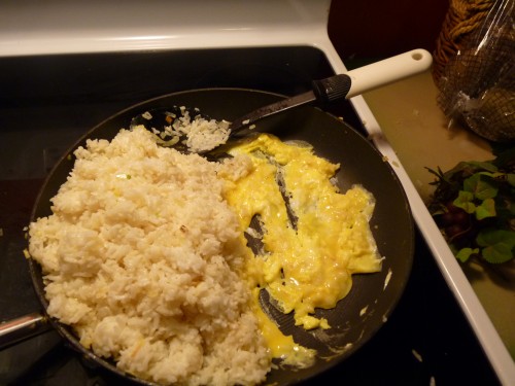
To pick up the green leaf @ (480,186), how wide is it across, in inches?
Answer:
1.2
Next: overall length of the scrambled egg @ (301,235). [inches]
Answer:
7.7
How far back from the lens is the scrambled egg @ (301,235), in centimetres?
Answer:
56.0
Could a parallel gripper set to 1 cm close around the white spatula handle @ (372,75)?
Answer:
no
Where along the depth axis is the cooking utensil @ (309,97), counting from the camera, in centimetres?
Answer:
58.4
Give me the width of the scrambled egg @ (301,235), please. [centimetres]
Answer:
11.2
